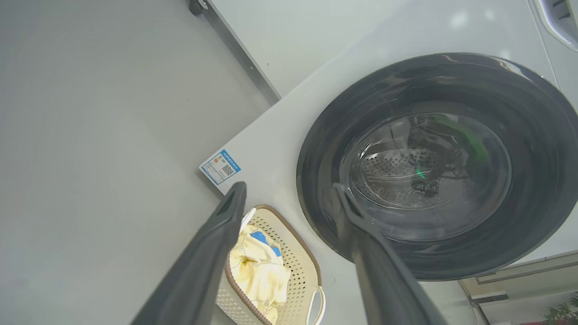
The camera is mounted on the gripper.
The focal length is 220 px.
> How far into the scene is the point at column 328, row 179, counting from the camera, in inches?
Roughly 19 in from the viewpoint.
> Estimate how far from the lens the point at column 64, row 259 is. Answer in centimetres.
Maybe 35 cm.
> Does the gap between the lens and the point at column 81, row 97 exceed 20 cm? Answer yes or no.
Yes
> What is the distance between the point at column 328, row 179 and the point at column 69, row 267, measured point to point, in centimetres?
Close to 50 cm.
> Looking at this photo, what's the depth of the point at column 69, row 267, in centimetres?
About 36 cm from the camera.
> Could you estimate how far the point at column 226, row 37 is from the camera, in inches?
44 in, roughly.
